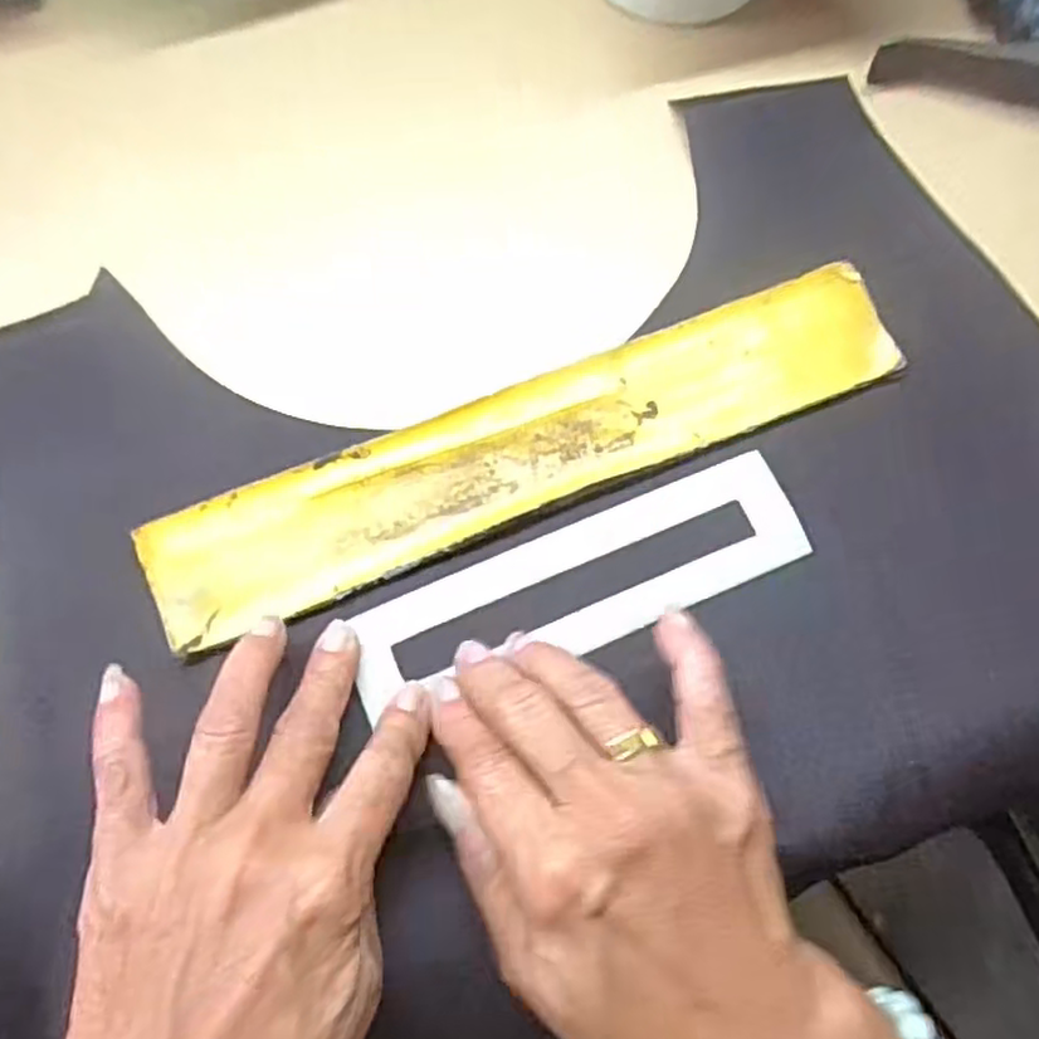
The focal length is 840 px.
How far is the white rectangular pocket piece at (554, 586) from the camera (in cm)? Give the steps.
Opposite edges: (357, 678), (789, 502)
Actual size ≈ 15.6 cm
Size in pixels = sqrt((789 - 357)^2 + (678 - 502)^2) = 466 px
Depth = focal length * actual size / size in pixels = 840 * 15.6 / 466 = 28.1 cm
